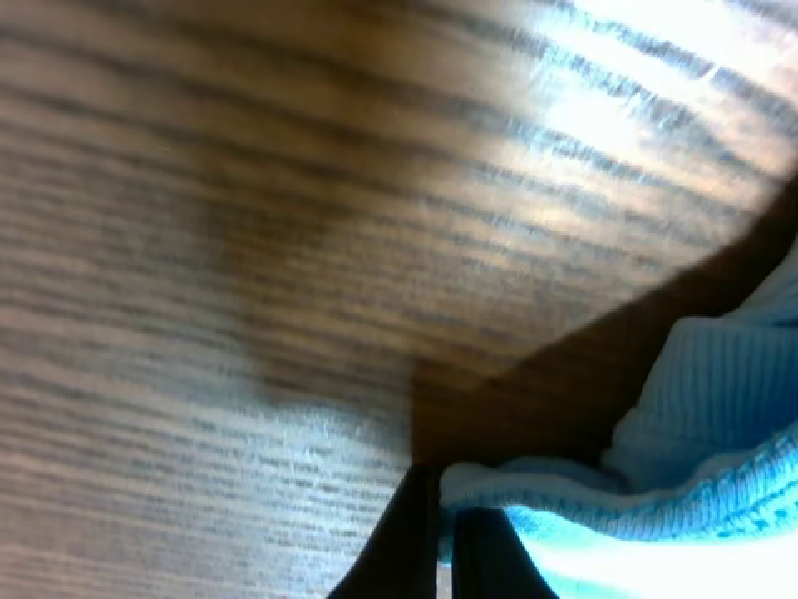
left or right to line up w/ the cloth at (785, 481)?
right
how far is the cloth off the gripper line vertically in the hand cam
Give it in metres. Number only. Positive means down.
-0.016
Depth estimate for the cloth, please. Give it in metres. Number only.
0.076
